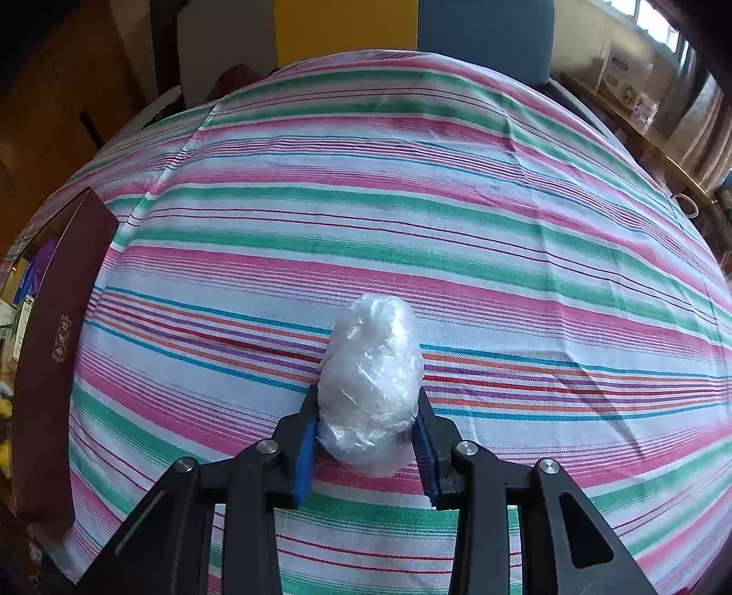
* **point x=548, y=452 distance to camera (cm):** 10.9
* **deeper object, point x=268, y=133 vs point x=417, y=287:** point x=268, y=133
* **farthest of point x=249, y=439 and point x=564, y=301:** point x=564, y=301
